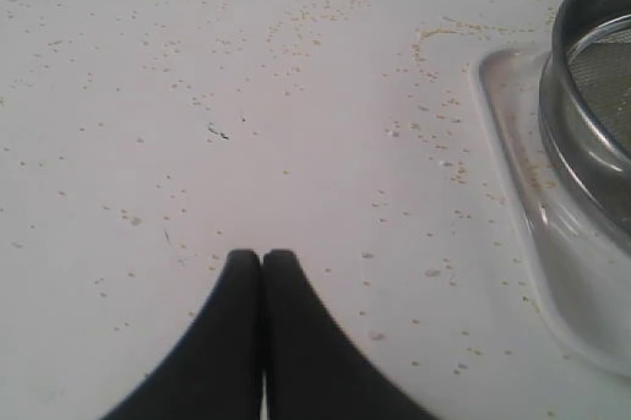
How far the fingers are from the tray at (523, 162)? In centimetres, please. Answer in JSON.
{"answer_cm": 22.2}

